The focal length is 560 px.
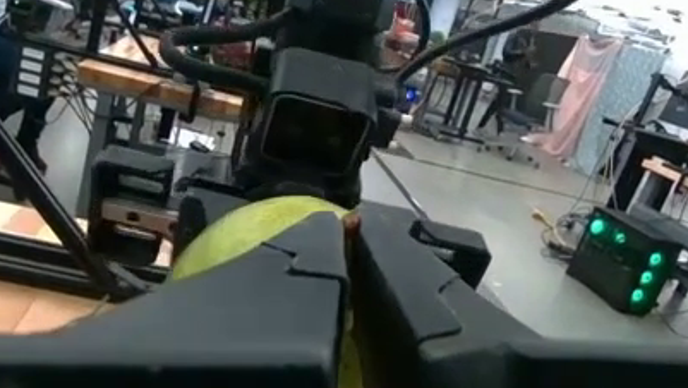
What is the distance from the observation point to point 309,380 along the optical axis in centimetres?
3.6

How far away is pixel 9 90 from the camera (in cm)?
174.9

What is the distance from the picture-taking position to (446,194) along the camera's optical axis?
14.597 ft

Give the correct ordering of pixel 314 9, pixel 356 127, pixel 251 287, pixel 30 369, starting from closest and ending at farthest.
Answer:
pixel 30 369 < pixel 251 287 < pixel 356 127 < pixel 314 9

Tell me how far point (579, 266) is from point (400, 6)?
357.3 cm

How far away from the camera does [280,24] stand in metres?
0.321

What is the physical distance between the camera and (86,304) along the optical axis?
1.977 ft

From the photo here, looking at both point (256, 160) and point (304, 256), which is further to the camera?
point (256, 160)

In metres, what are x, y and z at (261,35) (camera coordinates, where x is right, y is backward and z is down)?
(-0.049, -0.319, -0.095)

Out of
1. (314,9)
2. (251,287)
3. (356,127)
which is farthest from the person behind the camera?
(314,9)

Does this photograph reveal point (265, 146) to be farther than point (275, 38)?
No

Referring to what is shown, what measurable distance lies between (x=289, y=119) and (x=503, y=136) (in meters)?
5.759

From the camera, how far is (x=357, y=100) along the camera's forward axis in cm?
25.0

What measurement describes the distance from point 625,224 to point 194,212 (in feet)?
11.712

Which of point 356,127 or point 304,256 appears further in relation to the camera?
point 356,127

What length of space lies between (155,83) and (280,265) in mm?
1756

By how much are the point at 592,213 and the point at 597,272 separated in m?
0.351

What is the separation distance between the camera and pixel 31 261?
60.9 cm

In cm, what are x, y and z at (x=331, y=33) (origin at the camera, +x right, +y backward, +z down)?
(-0.8, -31.9, -9.4)

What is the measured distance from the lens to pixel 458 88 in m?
5.544

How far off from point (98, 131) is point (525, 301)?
2.300m

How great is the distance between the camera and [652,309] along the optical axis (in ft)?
11.401

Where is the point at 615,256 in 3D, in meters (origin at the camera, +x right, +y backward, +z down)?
(1.549, -3.407, 0.352)
